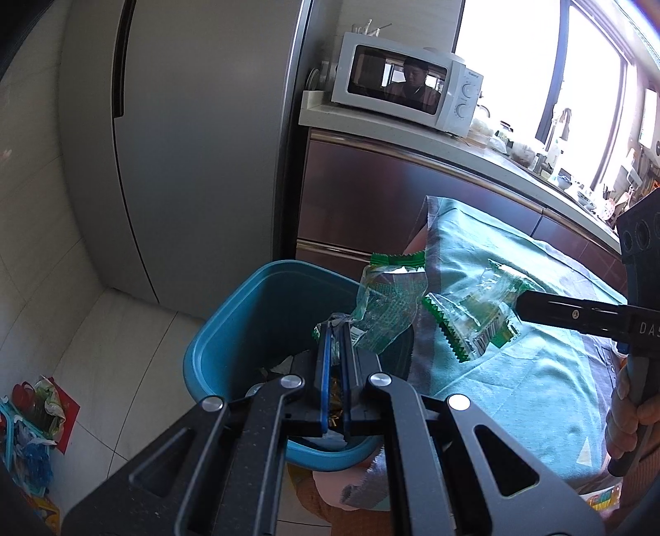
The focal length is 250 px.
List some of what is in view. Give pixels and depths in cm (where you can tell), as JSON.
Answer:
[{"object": "blue trash bin", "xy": [231, 330], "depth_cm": 25.2}, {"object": "grey fridge", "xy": [186, 144], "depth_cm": 47.4}, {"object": "microwave", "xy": [408, 83], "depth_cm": 58.2}, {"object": "counter", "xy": [474, 153], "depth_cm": 55.0}, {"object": "clear green-edged snack wrapper", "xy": [386, 297]}]

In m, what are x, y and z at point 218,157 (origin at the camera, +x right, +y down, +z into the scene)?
(-0.259, -0.248, 0.495)

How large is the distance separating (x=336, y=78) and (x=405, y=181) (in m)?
0.384

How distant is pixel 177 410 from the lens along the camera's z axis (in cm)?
64.2

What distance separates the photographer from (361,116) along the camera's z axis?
0.547 metres

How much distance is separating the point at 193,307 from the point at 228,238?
0.409 m

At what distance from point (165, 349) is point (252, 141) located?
830mm

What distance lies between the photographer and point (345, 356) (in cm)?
9.6

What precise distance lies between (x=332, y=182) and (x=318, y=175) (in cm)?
3.9

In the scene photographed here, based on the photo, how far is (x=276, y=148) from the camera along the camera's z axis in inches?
18.95

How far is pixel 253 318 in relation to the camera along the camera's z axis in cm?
29.2

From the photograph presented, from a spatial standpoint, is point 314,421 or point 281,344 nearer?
point 314,421

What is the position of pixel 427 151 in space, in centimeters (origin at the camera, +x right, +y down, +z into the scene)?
(22.7, -27.4, 53.2)

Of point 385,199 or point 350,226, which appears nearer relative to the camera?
point 385,199

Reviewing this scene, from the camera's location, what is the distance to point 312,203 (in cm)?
66.2

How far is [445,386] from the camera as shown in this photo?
0.512ft

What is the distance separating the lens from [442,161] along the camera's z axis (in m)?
0.547

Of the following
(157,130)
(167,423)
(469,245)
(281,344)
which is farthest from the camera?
(167,423)
